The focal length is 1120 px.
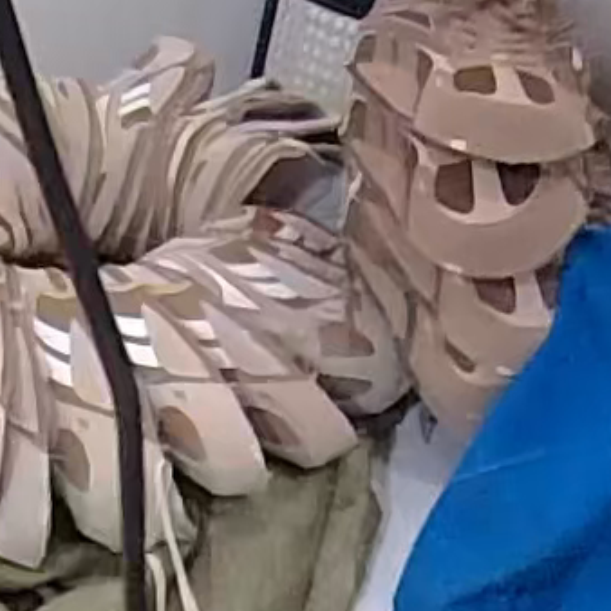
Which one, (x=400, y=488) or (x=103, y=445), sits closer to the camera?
(x=103, y=445)

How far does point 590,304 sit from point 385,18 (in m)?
0.242

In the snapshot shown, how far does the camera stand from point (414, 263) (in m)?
0.757

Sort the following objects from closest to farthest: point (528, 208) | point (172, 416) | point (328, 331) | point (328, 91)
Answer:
1. point (528, 208)
2. point (172, 416)
3. point (328, 331)
4. point (328, 91)

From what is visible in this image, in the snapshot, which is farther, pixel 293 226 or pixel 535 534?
pixel 293 226

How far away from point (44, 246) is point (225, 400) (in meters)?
0.202

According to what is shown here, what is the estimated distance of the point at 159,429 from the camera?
77.9cm

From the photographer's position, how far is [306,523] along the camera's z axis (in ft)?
2.627

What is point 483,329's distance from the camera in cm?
78.1

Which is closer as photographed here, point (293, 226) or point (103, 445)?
point (103, 445)

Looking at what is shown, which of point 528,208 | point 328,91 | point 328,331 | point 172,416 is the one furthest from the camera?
point 328,91

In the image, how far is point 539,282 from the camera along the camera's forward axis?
0.761 metres

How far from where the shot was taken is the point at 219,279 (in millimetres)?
856

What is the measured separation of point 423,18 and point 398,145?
0.087 meters

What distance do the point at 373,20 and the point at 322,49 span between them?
0.507 m

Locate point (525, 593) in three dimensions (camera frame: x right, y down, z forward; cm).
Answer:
(13.8, 18.2, 73.9)

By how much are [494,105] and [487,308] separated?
0.146 m

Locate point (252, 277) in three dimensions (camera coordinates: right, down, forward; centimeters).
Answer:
(-4.2, -2.2, 87.7)

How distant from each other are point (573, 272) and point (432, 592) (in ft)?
0.754

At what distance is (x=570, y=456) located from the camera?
74.6 cm

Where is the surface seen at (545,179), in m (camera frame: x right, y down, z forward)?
(0.149, -0.079, 0.711)

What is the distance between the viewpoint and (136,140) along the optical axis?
93.7 centimetres

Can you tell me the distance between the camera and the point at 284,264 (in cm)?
91.1
